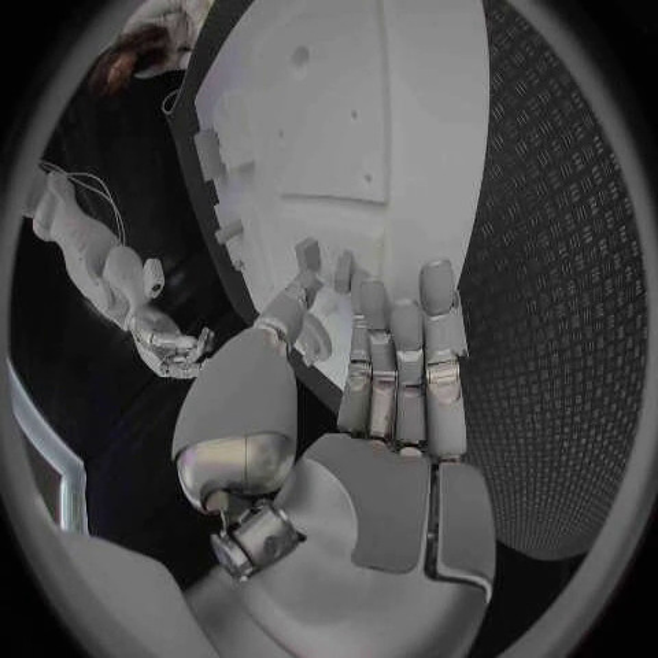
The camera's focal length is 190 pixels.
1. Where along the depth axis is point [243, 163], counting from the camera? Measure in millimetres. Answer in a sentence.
In this image, the depth of point [243, 163] is roughly 151 millimetres.
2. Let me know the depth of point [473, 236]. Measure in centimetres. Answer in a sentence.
The estimated depth of point [473, 236] from the camera is 7.7 centimetres.
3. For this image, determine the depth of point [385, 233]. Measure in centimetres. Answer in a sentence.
The z-distance from the camera to point [385, 233] is 10.9 centimetres.
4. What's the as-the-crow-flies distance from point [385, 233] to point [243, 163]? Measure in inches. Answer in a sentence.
The actual distance between point [385, 233] and point [243, 163] is close to 6.3 inches.
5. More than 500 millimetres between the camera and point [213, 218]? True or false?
False
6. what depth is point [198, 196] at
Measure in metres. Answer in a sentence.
The estimated depth of point [198, 196] from the camera is 0.356 metres.
